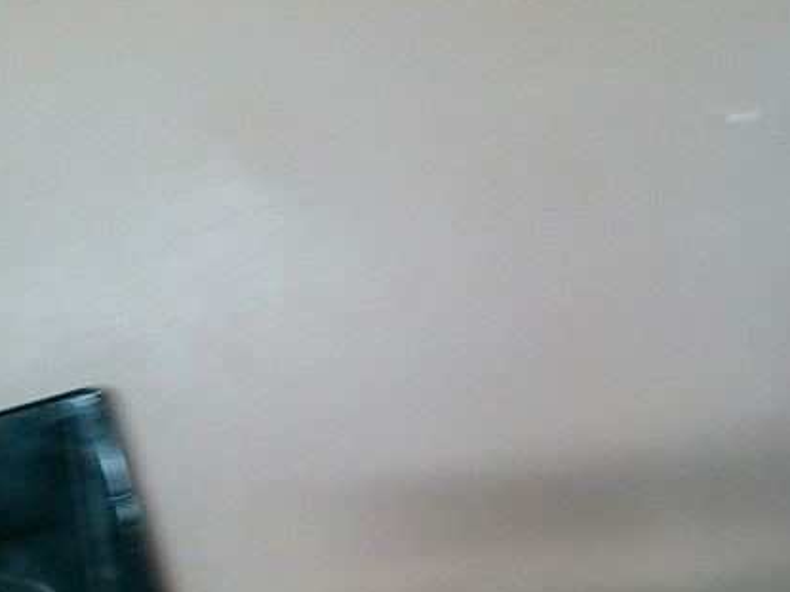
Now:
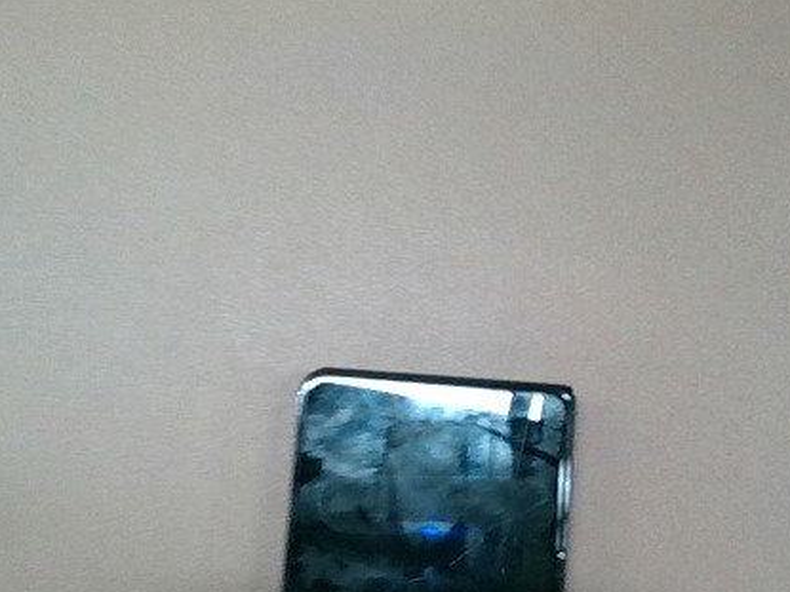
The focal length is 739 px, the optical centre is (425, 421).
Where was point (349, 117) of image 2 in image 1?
out of view
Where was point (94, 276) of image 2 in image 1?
out of view
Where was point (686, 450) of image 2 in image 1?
[206, 396]
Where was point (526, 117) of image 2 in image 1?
[19, 203]
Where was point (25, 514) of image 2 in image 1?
out of view
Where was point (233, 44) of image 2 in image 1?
out of view
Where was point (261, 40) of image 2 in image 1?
out of view
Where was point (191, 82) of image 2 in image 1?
out of view
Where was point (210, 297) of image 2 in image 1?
out of view
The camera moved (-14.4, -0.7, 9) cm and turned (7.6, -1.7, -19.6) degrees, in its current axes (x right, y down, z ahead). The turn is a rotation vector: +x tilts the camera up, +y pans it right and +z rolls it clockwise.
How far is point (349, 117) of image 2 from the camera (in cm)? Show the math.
In image 1: out of view, so can't triangulate
Depth ≈ 20.6 cm
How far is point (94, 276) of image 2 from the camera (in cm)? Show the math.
In image 1: out of view, so can't triangulate
Depth ≈ 20.4 cm
